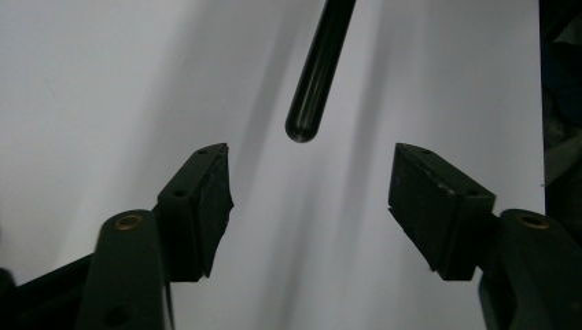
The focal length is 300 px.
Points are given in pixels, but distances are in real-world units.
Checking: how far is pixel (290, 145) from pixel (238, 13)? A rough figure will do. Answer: Best guess: 11 cm.
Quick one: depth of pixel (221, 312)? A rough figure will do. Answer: About 15 cm.
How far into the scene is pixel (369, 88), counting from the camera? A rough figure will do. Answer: 20 cm.
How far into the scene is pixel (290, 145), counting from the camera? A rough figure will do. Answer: The depth is 18 cm.
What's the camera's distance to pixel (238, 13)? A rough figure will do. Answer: It's 21 cm away.
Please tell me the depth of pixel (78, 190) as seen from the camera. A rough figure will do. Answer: Estimated at 17 cm.
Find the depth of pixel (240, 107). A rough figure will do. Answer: It's 19 cm away.
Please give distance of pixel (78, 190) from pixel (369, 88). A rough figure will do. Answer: Estimated: 19 cm.
